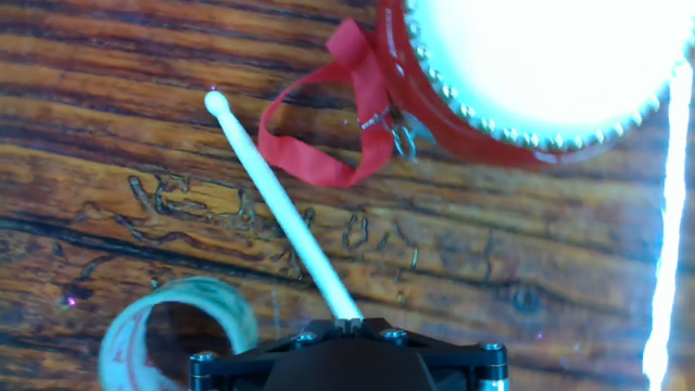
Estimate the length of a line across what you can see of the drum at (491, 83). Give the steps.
Physical size ≈ 15.7 cm
Edges: (387, 83), (667, 83)
Apparent size = 667 − 387 = 280 px
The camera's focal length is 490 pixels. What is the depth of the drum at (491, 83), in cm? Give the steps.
Distance from the camera = focal length × physical size / apparent size = 490 × 15.7 / 280 = 27.5 cm
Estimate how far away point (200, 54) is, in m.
0.362
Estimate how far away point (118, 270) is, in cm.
35.7
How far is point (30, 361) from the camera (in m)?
0.351
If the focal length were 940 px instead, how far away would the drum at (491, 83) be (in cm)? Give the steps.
Distance from the camera = focal length × physical size / apparent size = 940 × 15.7 / 280 = 52.7 cm
